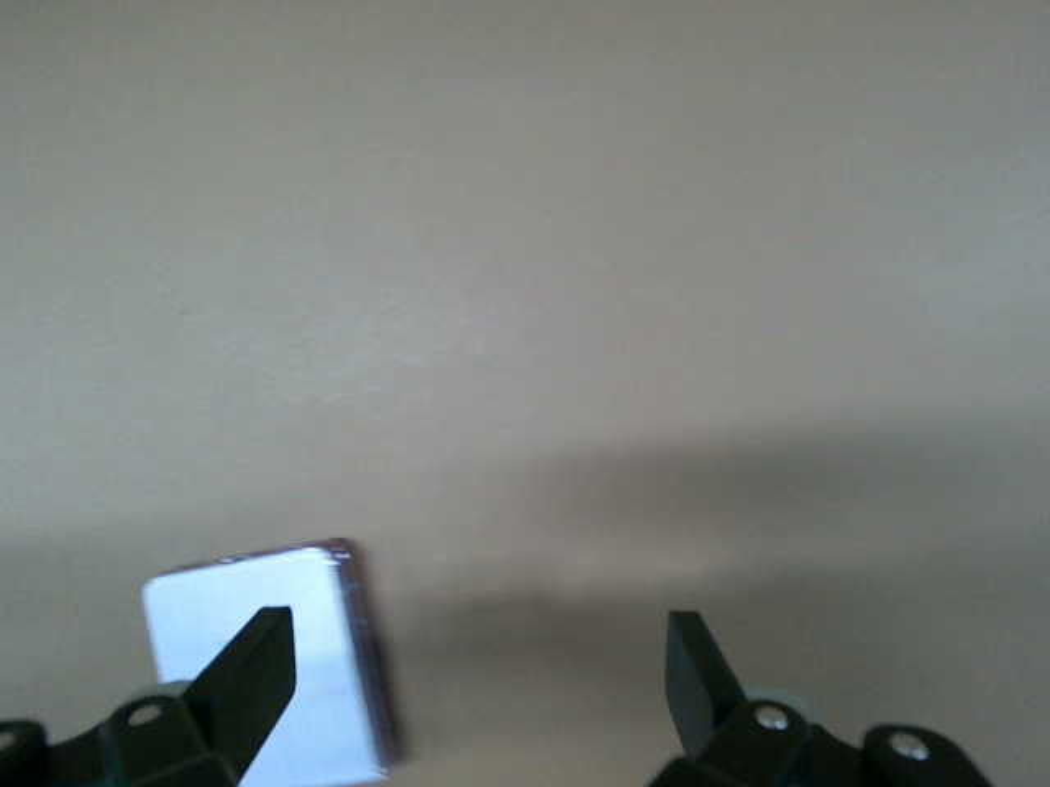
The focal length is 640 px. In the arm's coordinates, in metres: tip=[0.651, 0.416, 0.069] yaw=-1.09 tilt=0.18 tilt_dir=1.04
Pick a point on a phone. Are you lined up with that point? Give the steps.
Phone: at (322, 632)
Going straight down, the gripper lands at: (516, 566)
Offset right in the picture ≈ -0.068 m
Offset up in the picture ≈ -0.020 m
Picture right, in the arm's axes = (cos(yaw), sin(yaw)) = (cos(-1.09), sin(-1.09)) = (0.462, -0.887)
Picture up, in the arm's axes = (-sin(yaw), cos(yaw)) = (0.887, 0.462)
Move = offset right * picture right + offset up * picture up = -0.068 * (0.462, -0.887) + (-0.020) * (0.887, 0.462) = (-0.049, 0.051) m
Goal = tip + move = (0.651, 0.416) + (-0.049, 0.051) = (0.602, 0.467) m
Distance to move = sqrt((-0.049)^2 + 0.051^2) = 0.071 m
Lined up (within 0.02 m)? 0.071 >= 0.02, so no
